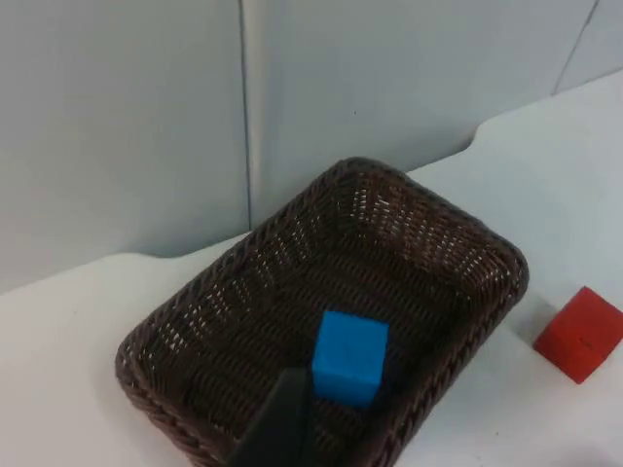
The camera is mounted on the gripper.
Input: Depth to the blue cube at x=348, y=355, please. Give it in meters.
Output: Somewhere near 0.421 m.
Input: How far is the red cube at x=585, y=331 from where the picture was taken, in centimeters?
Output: I'd estimate 47.3 cm.
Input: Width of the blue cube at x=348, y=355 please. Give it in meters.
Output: Probably around 0.049 m.
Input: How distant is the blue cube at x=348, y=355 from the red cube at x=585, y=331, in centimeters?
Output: I'd say 19.6 cm.
